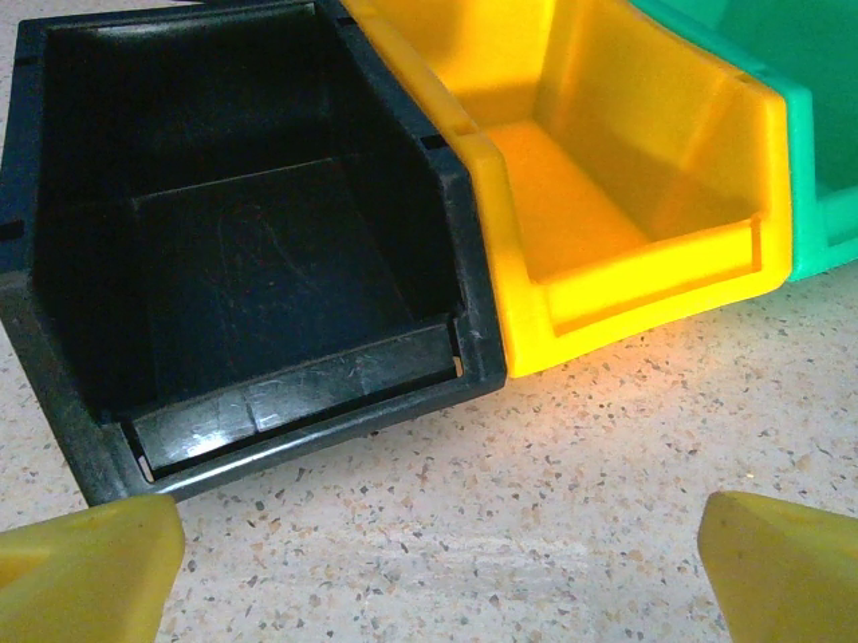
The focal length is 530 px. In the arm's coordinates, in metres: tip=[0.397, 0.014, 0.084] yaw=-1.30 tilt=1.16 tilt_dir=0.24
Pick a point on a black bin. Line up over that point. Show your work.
Black bin: pixel (246, 284)
Spot straight below the gripper: (422, 613)
Gap right in the image ≈ -0.075 m
Gap up in the image ≈ 0.122 m
Image right, in the arm's axes = (cos(yaw), sin(yaw)) = (cos(-1.30), sin(-1.30)) = (0.267, -0.964)
Image up, in the arm's axes = (-sin(yaw), cos(yaw)) = (0.964, 0.267)
Move = gap right × image right + gap up × image up = -0.075 × (0.267, -0.964) + 0.122 × (0.964, 0.267) = (0.098, 0.105) m
Goal = tip + move = (0.397, 0.014) + (0.098, 0.105) = (0.495, 0.119) m
Distance to move = √(0.098² + 0.105²) = 0.144 m
Lined up to begin with (within 0.02 m)? 0.144 ≥ 0.02, so no
